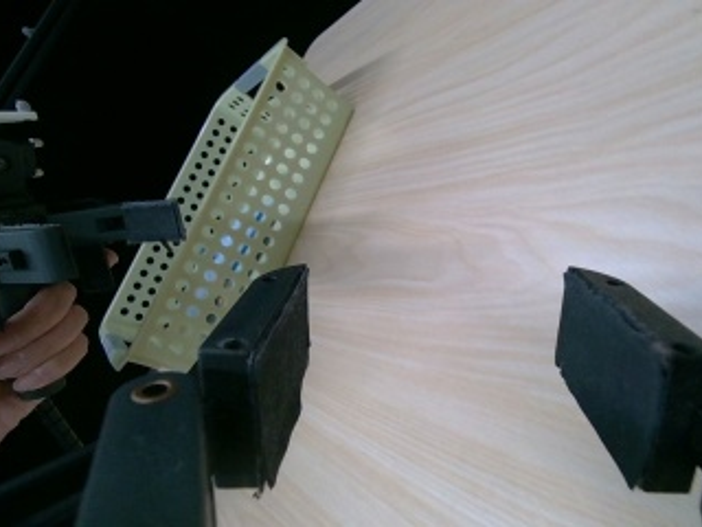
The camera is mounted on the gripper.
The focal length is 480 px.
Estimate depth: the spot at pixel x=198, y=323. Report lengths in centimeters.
37.4
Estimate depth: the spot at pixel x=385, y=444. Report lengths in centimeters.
22.1
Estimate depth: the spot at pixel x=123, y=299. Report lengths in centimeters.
52.8
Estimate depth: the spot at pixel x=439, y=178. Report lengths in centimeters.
27.8
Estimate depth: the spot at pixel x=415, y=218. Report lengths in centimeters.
28.2
